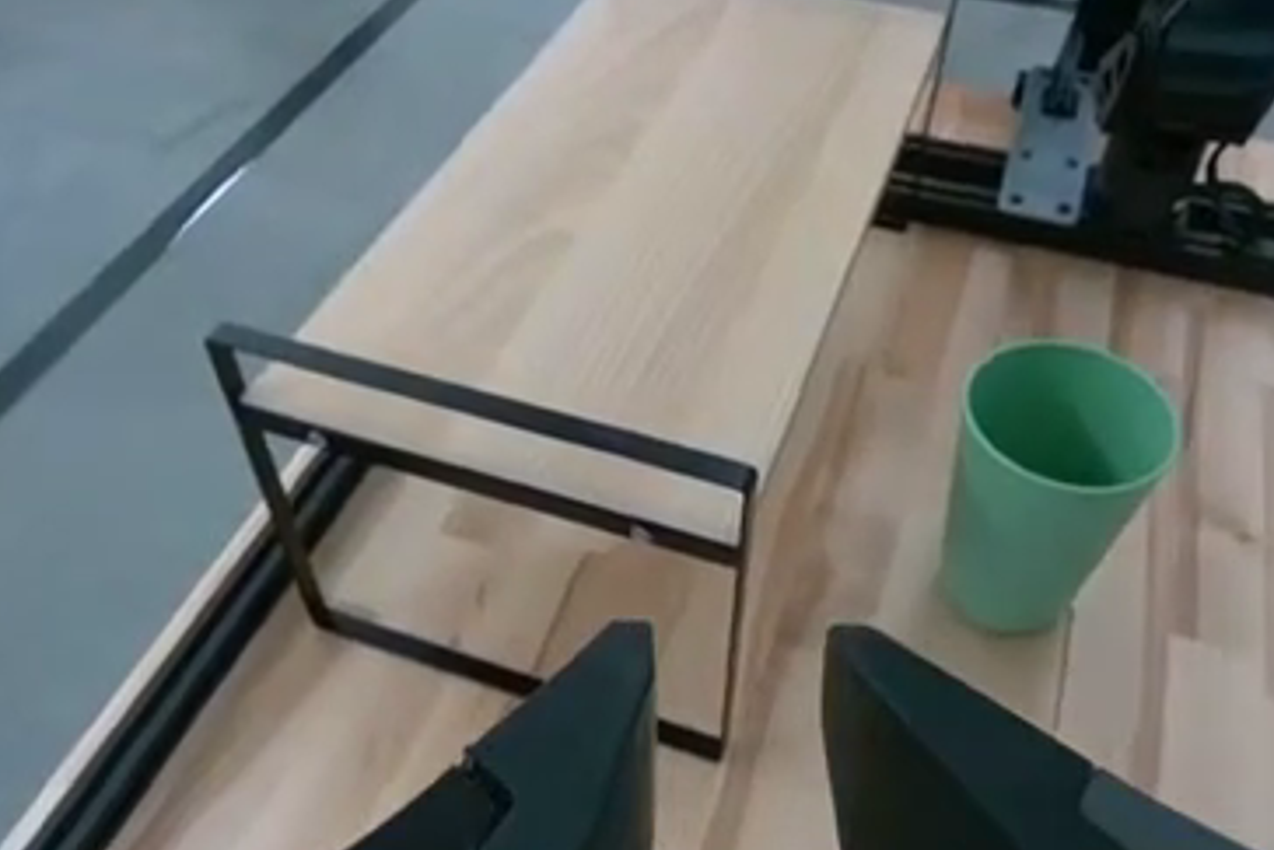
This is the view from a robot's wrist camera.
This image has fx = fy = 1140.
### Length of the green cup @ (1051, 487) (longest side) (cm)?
about 13.1 cm

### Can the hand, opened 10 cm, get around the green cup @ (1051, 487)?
yes

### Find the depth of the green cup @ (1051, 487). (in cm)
about 44.1 cm

